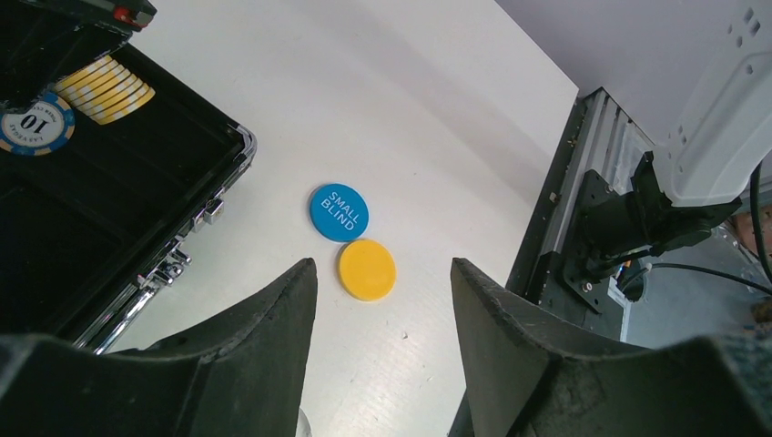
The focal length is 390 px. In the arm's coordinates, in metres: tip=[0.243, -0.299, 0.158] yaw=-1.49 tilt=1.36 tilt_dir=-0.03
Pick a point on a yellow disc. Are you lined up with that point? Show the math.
Yellow disc: pixel (365, 264)
Spot straight below the gripper: (282, 330)
Offset right in the image ~ 0.059 m
Offset up in the image ~ 0.055 m
Image right, in the arm's axes = (cos(yaw), sin(yaw)) = (cos(-1.49), sin(-1.49)) = (0.081, -0.997)
Image up, in the arm's axes = (-sin(yaw), cos(yaw)) = (0.997, 0.081)
Move = offset right * image right + offset up * image up = 0.059 * (0.081, -0.997) + 0.055 * (0.997, 0.081) = (0.060, -0.054) m
Target = tip + move = (0.243, -0.299) + (0.060, -0.054) = (0.303, -0.353) m
Length of the move = sqrt(0.060**2 + (-0.054)**2) = 0.081 m
Lined up (within 0.02 m)? 0.081 >= 0.02, so no
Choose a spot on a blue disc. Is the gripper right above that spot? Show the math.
Blue disc: pixel (339, 207)
Spot straight below the gripper: (282, 330)
Offset right in the image ~ 0.033 m
Offset up in the image ~ 0.100 m
Image right, in the arm's axes = (cos(yaw), sin(yaw)) = (cos(-1.49), sin(-1.49)) = (0.081, -0.997)
Image up, in the arm's axes = (-sin(yaw), cos(yaw)) = (0.997, 0.081)
Move = offset right * image right + offset up * image up = 0.033 * (0.081, -0.997) + 0.100 * (0.997, 0.081) = (0.102, -0.025) m
Target = tip + move = (0.243, -0.299) + (0.102, -0.025) = (0.345, -0.324) m
Length of the move = sqrt(0.102**2 + (-0.025)**2) = 0.105 m
Lined up (within 0.02 m)? 0.105 >= 0.02, so no
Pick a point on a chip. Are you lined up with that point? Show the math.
Chip: pixel (35, 132)
Spot straight below the gripper: (282, 330)
Offset right in the image ~ -0.158 m
Offset up in the image ~ 0.091 m
Image right, in the arm's axes = (cos(yaw), sin(yaw)) = (cos(-1.49), sin(-1.49)) = (0.081, -0.997)
Image up, in the arm's axes = (-sin(yaw), cos(yaw)) = (0.997, 0.081)
Move = offset right * image right + offset up * image up = -0.158 * (0.081, -0.997) + 0.091 * (0.997, 0.081) = (0.078, 0.165) m
Target = tip + move = (0.243, -0.299) + (0.078, 0.165) = (0.321, -0.134) m
Length of the move = sqrt(0.078**2 + 0.165**2) = 0.183 m
Lined up (within 0.02 m)? 0.183 >= 0.02, so no
